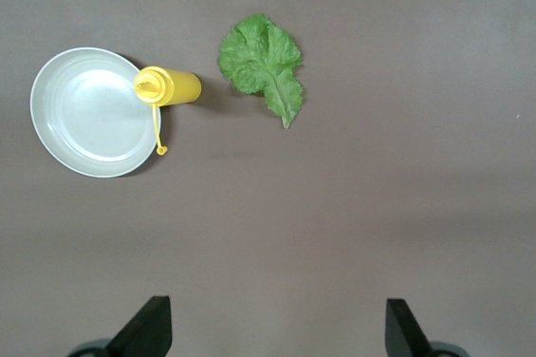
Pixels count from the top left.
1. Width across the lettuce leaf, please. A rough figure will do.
around 145 millimeters
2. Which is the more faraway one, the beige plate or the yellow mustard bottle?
the beige plate
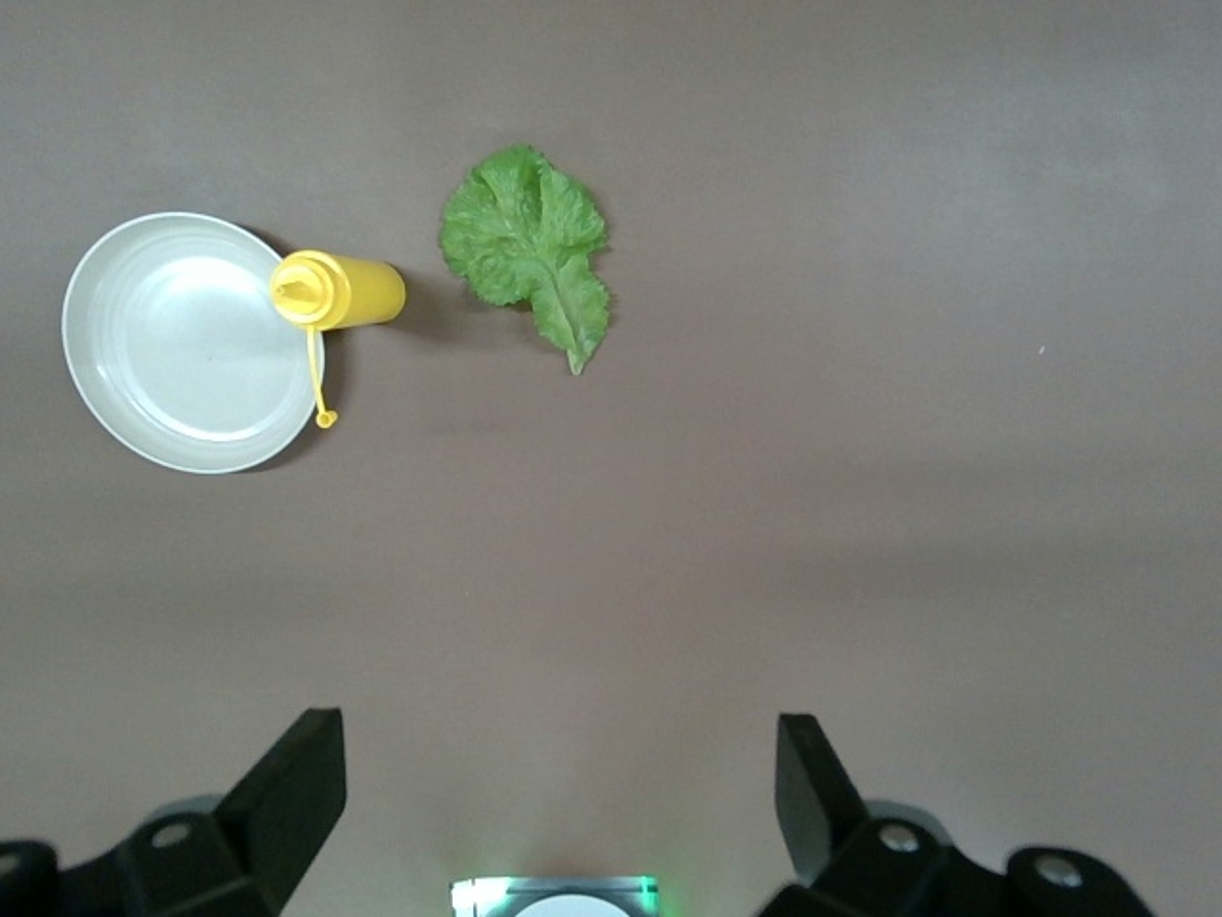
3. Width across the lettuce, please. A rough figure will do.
around 145 millimeters
